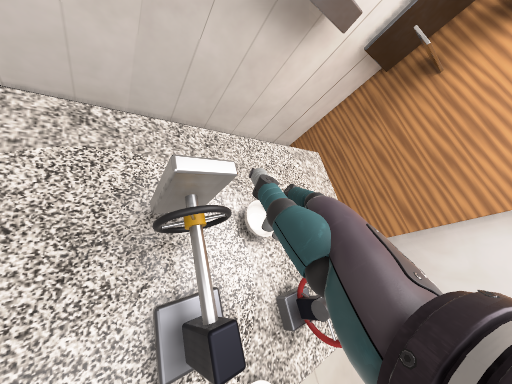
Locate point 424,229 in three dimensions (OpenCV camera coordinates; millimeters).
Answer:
(1294, 288, 1481)

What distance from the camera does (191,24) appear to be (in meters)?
1.053

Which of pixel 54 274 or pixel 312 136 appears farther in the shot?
pixel 312 136

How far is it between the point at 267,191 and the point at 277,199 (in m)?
0.014

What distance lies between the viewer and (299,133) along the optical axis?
92.32 inches

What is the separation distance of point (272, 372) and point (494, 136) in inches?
71.30

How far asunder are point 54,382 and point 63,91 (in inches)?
61.04

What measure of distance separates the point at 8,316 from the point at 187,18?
1331 mm

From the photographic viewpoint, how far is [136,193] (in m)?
0.533

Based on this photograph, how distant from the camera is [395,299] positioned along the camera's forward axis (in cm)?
6.3

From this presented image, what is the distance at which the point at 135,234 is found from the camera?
1.615ft

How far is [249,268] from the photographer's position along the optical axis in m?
0.636

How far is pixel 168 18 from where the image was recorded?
1004 mm

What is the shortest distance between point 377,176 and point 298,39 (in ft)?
4.171

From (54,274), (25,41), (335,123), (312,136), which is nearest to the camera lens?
(54,274)

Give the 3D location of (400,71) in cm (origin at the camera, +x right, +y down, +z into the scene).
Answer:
(119.3, -99.5, 159.3)

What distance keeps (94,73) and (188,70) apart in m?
0.543

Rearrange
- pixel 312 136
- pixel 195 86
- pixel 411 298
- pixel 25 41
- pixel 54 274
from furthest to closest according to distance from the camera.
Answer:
pixel 312 136, pixel 195 86, pixel 25 41, pixel 54 274, pixel 411 298

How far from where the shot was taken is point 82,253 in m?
0.422

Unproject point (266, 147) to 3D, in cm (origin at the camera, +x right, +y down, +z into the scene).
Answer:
(5.2, -22.1, 95.8)

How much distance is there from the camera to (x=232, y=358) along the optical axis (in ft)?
1.073

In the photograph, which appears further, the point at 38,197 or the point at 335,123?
the point at 335,123

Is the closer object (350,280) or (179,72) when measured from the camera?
(350,280)
